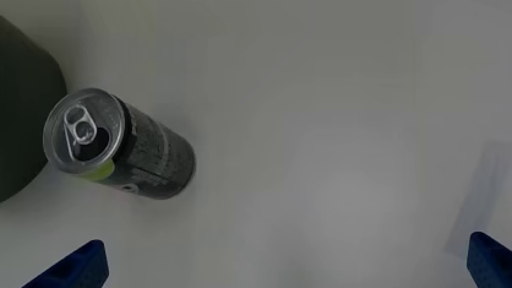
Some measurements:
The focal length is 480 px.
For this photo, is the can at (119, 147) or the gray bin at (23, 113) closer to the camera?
Should be the can.
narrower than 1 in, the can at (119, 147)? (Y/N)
N
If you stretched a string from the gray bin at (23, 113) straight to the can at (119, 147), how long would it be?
About 5.2 in apart.
